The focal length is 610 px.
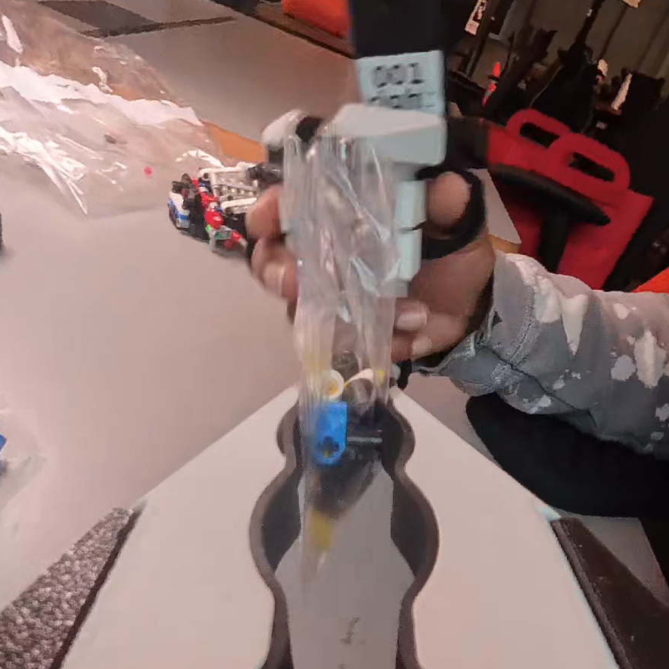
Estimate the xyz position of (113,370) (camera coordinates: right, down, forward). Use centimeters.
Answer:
(-12.4, 2.3, 34.7)

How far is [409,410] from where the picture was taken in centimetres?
12.2

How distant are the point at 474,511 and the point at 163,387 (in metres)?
0.281

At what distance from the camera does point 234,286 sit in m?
0.487

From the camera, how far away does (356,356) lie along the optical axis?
12.7cm

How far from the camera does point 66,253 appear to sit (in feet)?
1.458

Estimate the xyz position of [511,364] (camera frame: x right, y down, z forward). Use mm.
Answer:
(110, 22, 378)

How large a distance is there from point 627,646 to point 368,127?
167mm

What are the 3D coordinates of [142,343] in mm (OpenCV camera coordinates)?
(-117, 9, 379)

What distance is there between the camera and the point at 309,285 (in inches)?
5.03

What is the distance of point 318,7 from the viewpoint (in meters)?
2.751

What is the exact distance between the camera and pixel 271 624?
0.071 metres

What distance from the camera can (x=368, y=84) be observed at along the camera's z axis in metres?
0.325

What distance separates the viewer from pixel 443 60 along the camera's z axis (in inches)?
12.35
